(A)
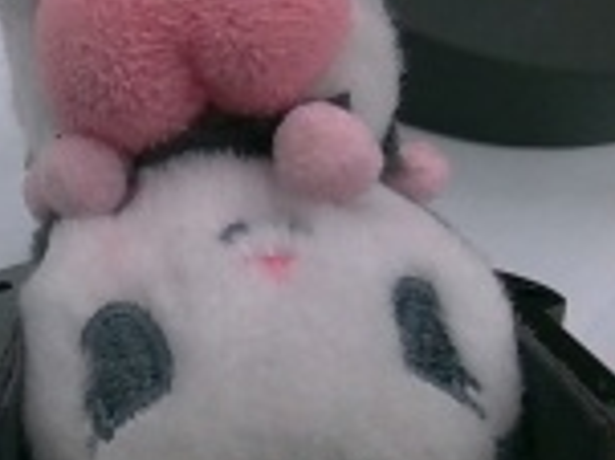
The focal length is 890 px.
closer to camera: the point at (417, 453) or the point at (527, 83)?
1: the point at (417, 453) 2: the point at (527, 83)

1

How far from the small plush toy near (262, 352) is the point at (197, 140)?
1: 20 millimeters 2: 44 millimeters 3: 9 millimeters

1

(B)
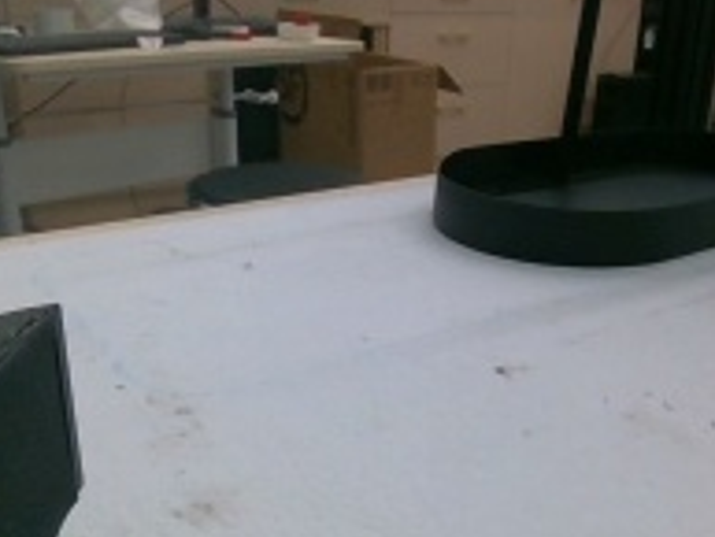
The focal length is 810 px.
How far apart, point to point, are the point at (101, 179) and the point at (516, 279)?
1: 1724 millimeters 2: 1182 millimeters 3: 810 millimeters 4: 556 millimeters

1

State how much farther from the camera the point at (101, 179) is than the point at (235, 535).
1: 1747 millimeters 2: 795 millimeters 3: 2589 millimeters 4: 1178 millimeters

1

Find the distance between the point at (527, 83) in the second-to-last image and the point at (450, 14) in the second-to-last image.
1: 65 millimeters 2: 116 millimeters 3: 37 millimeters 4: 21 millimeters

3

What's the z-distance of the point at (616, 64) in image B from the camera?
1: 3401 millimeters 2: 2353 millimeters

1

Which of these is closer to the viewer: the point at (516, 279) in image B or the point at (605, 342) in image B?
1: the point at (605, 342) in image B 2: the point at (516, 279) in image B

1

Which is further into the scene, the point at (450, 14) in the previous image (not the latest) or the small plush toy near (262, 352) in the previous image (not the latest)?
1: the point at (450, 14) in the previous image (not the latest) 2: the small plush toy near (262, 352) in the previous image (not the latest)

1

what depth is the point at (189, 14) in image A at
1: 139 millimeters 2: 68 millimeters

2

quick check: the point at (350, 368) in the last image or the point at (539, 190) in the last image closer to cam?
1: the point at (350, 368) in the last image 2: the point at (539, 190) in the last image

1

